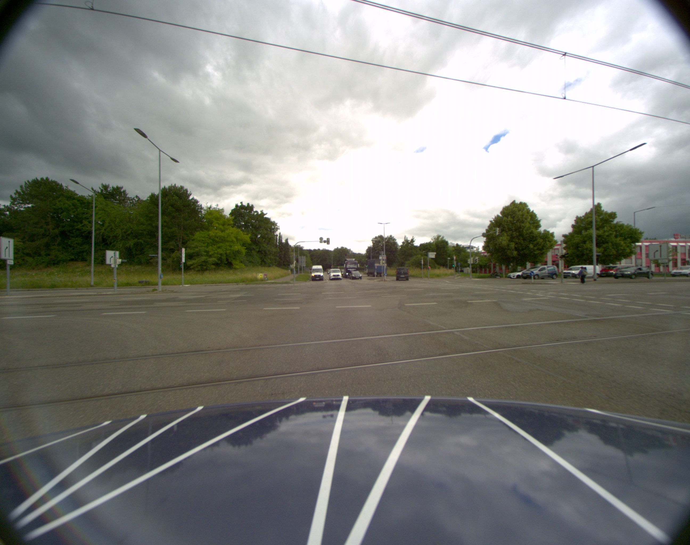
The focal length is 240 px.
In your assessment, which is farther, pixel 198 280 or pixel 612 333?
pixel 198 280

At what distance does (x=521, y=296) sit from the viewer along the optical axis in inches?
710

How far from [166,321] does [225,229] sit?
43064mm

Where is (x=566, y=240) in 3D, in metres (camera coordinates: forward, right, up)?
(46.57, 42.38, 6.61)

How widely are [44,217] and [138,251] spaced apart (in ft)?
38.2

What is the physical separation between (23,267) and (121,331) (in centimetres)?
4707

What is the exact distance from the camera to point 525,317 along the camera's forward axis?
1010 cm

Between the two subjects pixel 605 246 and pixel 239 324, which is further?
pixel 605 246

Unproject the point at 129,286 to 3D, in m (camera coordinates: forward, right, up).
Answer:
(28.94, -25.94, -1.37)

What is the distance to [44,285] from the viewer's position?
27478 mm

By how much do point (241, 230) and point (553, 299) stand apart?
56764mm

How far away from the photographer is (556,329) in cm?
792

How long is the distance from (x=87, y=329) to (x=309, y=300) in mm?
8820

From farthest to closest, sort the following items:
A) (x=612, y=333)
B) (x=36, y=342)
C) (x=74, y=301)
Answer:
(x=74, y=301), (x=612, y=333), (x=36, y=342)

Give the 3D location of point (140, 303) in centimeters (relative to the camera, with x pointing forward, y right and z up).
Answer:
(1404, -1192, -162)

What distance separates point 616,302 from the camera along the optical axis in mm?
13896

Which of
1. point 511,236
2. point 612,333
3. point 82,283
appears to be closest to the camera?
point 612,333

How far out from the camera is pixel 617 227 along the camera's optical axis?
40778 millimetres

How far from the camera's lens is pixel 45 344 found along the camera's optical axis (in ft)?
20.0

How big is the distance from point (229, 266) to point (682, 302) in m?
53.4

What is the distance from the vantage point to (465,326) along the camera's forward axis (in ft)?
28.3

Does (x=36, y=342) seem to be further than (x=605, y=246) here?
No

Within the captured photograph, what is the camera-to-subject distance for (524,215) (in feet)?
130
